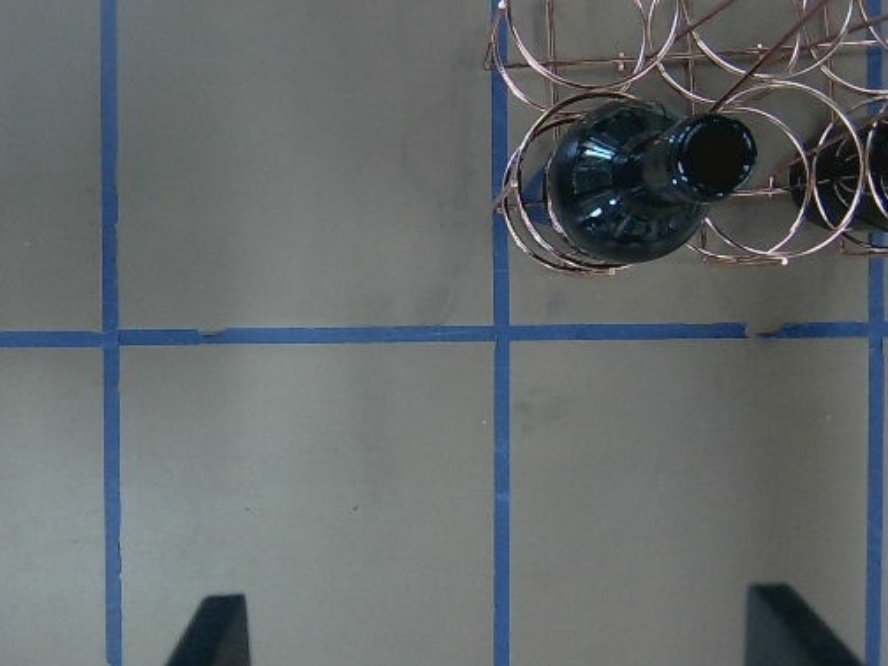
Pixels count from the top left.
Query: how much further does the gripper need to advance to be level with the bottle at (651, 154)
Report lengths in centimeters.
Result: 13.6
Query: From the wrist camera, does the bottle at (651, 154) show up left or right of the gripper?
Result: right
